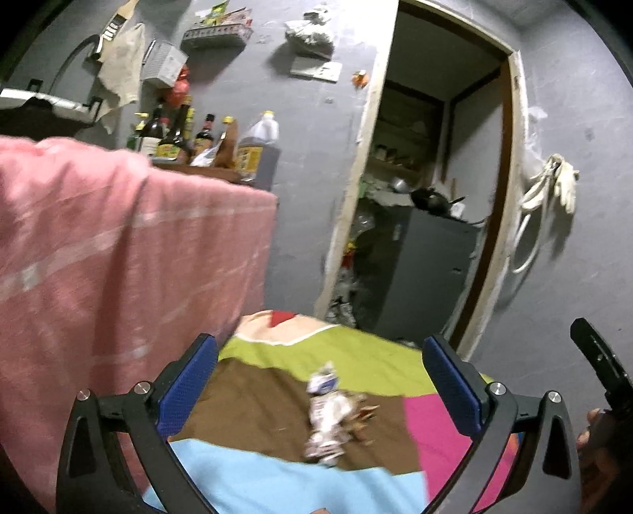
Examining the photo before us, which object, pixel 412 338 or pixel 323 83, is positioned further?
pixel 412 338

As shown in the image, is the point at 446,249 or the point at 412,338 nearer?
the point at 446,249

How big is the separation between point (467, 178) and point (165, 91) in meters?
1.766

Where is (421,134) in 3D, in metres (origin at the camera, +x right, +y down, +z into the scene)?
(0.924, -1.184, 1.797)

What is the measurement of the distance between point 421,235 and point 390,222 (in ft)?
0.851

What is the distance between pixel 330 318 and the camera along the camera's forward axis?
5.226 ft

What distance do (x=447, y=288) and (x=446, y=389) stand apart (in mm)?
1323

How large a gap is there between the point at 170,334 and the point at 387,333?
121.9 centimetres

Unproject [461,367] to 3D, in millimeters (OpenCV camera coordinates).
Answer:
(54, 38, 75)

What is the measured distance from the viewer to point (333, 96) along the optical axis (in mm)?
667

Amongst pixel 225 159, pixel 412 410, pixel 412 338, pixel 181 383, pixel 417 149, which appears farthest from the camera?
pixel 417 149

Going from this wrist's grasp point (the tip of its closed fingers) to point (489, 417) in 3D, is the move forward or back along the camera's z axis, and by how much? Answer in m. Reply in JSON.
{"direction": "back", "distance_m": 0.081}

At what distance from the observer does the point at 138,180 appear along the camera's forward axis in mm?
122

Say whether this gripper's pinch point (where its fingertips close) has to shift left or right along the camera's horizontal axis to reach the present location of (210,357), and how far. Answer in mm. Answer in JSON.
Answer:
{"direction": "left", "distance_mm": 49}

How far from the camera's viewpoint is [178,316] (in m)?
0.231

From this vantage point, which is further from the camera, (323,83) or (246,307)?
(323,83)

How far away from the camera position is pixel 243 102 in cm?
66.5

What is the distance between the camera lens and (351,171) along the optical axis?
73.9cm

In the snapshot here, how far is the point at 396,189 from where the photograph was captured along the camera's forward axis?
1919 mm

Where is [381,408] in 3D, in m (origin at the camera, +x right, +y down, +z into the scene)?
(0.086, 0.192, 0.280)

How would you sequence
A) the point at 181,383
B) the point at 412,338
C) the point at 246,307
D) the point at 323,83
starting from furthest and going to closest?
1. the point at 412,338
2. the point at 323,83
3. the point at 246,307
4. the point at 181,383

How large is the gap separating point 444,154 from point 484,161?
0.613 m

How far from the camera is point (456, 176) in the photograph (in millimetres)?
1521

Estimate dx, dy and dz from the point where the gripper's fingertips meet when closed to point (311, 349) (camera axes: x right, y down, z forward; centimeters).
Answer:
(-1.0, 10.2, 25.4)

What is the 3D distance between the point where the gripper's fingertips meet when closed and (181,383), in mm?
78

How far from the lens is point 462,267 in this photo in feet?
3.921

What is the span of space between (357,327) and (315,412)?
1366mm
